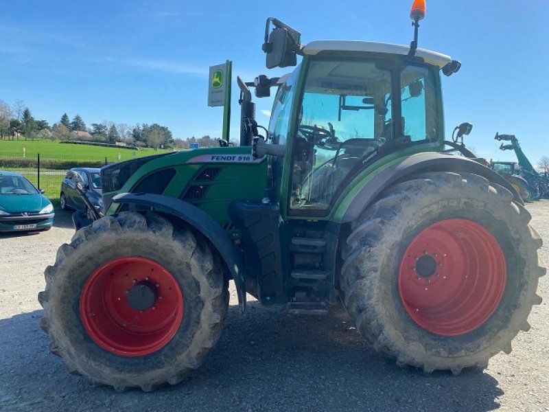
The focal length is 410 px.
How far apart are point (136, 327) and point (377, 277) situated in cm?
195

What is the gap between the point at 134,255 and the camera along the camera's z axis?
305 cm

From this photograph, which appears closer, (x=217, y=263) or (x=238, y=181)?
(x=217, y=263)

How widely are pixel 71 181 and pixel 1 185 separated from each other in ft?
7.58

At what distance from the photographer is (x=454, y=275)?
357cm

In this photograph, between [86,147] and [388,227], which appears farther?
[86,147]

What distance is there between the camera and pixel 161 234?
300 cm

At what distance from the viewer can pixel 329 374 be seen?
128 inches

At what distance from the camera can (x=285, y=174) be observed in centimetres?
356

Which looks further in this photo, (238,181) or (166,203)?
(238,181)

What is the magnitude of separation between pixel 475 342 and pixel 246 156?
2442 mm

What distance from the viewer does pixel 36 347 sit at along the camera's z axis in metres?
3.70

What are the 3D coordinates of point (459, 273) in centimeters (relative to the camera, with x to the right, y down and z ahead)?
(160, 58, 356)

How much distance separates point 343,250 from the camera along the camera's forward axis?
329 centimetres

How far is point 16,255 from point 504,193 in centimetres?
798

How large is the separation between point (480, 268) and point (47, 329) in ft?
11.4

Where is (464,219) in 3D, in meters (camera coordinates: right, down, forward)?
(1.52, 0.11, 3.29)

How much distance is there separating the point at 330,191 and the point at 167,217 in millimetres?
1413

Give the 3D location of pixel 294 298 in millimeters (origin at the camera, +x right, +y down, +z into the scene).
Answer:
(163, 769, 3434)

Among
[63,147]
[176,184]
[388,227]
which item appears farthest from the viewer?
[63,147]

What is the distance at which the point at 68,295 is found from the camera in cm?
302

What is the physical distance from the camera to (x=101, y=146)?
63.2 meters

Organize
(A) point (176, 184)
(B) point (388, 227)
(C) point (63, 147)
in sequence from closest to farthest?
(B) point (388, 227) < (A) point (176, 184) < (C) point (63, 147)
